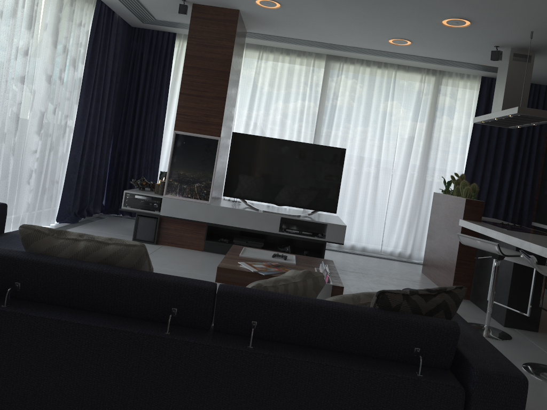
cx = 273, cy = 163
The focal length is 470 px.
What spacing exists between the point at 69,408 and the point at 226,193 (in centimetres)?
357

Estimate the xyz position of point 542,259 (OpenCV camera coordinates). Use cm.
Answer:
(217, 77, 379)

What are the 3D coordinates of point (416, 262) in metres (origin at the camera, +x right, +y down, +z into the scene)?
(1.88, 1.31, 6.18)

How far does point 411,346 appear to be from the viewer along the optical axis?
5.15 ft

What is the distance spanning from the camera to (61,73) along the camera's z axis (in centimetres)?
474

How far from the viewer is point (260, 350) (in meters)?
1.52

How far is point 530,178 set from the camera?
618cm

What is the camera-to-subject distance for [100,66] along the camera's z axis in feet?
18.6

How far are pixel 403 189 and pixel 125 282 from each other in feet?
17.0

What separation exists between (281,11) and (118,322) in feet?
12.6

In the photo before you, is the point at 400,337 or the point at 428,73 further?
the point at 428,73

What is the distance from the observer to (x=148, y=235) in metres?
4.90

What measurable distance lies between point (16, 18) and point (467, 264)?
180 inches

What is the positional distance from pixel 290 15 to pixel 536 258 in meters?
3.17

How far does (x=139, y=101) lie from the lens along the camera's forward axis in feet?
20.8

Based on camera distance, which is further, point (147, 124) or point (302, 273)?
point (147, 124)

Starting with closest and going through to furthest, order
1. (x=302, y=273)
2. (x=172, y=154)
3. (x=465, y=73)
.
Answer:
(x=302, y=273) → (x=172, y=154) → (x=465, y=73)

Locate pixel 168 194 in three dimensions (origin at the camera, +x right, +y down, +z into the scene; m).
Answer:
(-1.09, 0.32, 4.90)

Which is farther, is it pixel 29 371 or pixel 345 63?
pixel 345 63

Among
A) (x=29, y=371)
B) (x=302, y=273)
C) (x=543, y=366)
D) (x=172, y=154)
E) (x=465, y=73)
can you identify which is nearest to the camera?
(x=29, y=371)

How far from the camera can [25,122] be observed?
14.1 feet

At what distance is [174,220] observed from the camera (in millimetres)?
4939

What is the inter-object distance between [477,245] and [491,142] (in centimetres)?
315
